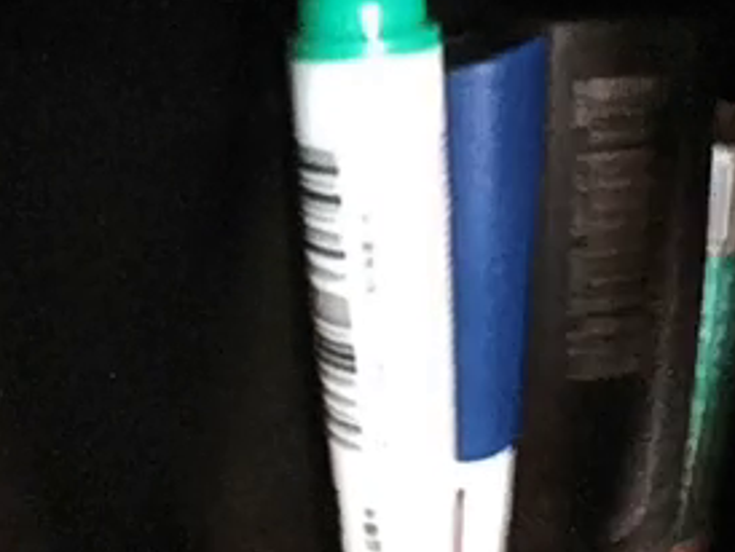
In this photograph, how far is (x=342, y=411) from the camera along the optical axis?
84mm

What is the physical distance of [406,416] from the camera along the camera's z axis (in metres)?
0.084

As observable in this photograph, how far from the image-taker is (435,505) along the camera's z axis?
3.41 inches

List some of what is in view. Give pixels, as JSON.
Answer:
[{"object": "green cap", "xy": [363, 6]}, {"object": "blue marker", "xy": [494, 247]}]

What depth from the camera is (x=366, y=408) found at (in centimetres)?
8.4
